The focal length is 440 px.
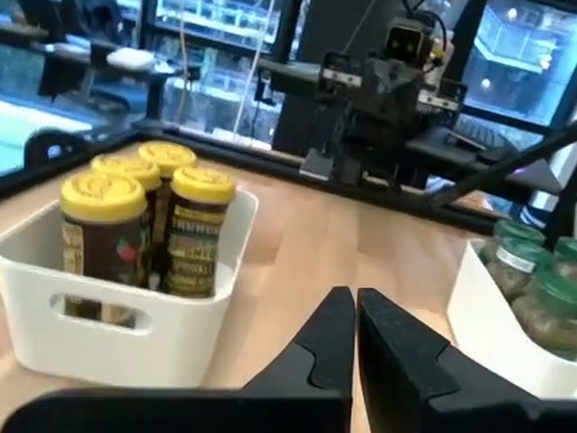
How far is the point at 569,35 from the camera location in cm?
327.4

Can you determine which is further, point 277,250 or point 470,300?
point 277,250

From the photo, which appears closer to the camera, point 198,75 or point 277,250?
point 277,250

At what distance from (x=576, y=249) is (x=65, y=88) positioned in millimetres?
3284

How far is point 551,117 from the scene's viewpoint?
347.4 centimetres

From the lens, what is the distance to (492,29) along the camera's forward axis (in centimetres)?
333.5

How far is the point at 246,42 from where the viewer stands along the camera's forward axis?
132.80 inches

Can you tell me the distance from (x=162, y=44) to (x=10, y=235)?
3515 mm

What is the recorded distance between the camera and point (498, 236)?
15.33 inches

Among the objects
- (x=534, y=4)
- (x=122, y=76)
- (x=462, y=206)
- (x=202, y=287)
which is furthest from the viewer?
(x=534, y=4)

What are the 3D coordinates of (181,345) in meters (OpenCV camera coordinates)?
(-0.064, 0.077, 0.262)

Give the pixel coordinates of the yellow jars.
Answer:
[150, 215]

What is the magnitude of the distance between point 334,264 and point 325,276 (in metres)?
0.04

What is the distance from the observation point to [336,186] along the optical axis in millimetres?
740

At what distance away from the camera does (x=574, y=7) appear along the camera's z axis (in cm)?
321.2

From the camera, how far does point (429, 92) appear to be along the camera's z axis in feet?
1.78

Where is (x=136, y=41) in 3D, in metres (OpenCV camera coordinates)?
(-1.157, -1.333, 3.431)

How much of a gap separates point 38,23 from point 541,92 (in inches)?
135.53
